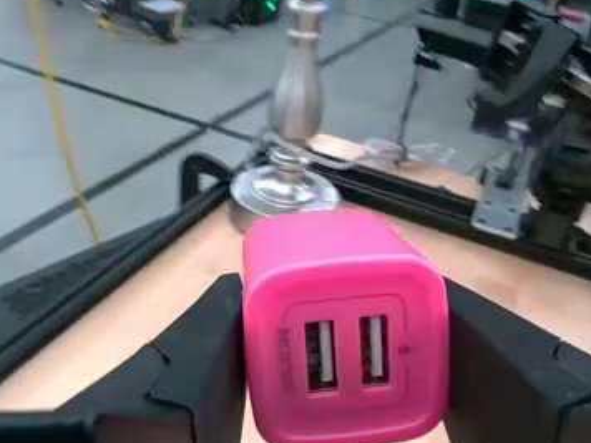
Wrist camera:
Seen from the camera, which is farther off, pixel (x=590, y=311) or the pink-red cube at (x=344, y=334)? Pixel (x=590, y=311) is more distant.
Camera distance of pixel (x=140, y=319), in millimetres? Looks like 470 millimetres.
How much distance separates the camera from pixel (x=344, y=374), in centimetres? Around 8.5 centimetres.
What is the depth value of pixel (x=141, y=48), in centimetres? It's roughly 379.0 centimetres from the lens.
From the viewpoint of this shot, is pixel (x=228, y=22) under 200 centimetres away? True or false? False.
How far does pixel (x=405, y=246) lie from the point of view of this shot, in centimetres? Estimated at 9.1 centimetres.
